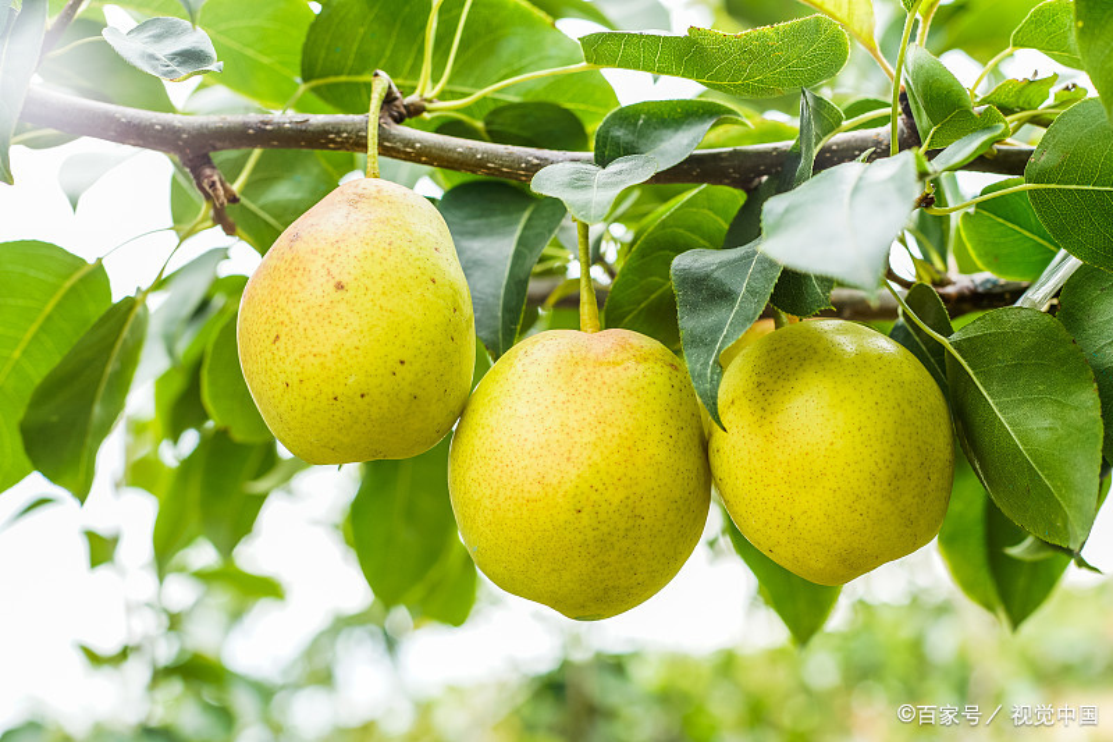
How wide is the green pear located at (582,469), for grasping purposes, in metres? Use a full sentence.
The green pear located at (582,469) is roughly 0.08m across.

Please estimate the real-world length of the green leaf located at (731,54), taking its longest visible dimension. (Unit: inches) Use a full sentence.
Physically, the green leaf located at (731,54) is about 3in in length.

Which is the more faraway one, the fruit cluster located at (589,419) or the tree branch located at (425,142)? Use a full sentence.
Of the pair the fruit cluster located at (589,419) and the tree branch located at (425,142), the one farther out is the tree branch.

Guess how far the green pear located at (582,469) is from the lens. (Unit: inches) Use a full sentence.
Along the camera's viewing axis, the green pear located at (582,469) is 13in out.

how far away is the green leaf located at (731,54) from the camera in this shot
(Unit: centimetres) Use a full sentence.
The depth of the green leaf located at (731,54) is 36cm.

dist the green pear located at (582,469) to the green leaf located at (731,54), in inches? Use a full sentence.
distance from the green pear located at (582,469) to the green leaf located at (731,54) is roughly 5in

